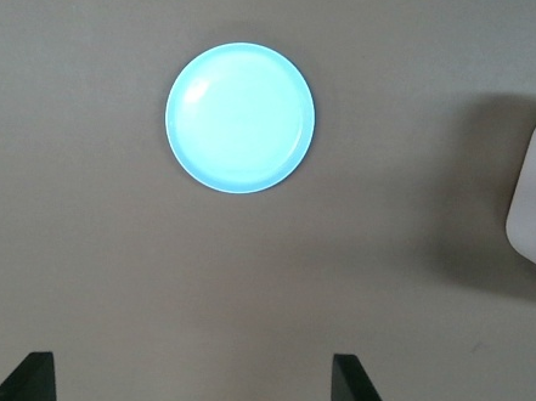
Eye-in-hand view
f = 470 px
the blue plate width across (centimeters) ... 18.5
